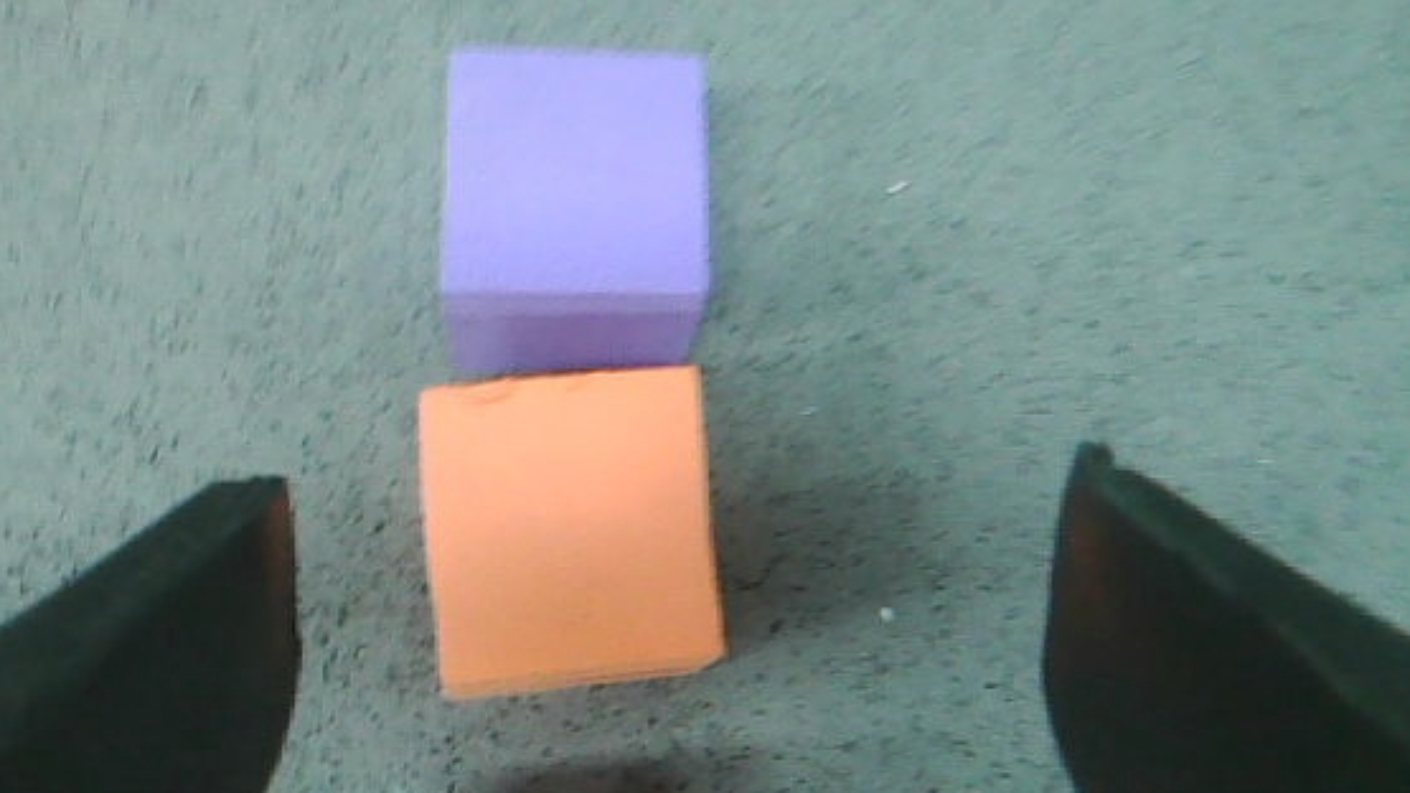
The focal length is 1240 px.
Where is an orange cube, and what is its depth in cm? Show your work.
Location: (570, 532)
Edge pixels: (555, 377), (583, 681)
Size in the image = sqrt((583 - 555)^2 + (681 - 377)^2) = 305 px
Physical size ≈ 6.3 cm
Depth = focal length * physical size / size in the image = 1240 * 6.3 / 305 = 25.6 cm
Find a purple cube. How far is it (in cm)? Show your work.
Location: (575, 219)
Edge pixels: (445, 210), (707, 210)
Size in the image = 707 - 445 = 262 px
Physical size ≈ 6.0 cm
Depth = focal length * physical size / size in the image = 1240 * 6.0 / 262 = 28.4 cm
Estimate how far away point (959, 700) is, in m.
0.310
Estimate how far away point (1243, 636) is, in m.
0.082
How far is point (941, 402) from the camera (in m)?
0.338
